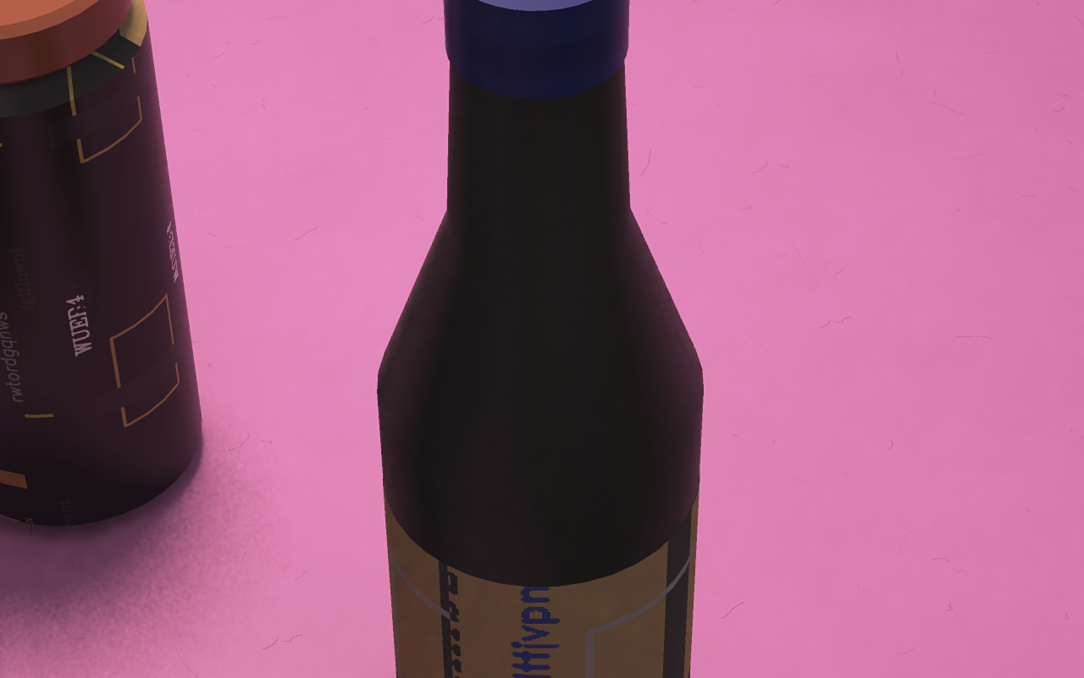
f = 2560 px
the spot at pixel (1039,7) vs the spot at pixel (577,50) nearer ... The spot at pixel (577,50)
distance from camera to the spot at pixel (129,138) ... 56 centimetres
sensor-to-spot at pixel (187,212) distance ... 72 centimetres
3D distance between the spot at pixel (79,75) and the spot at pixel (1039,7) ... 36 centimetres
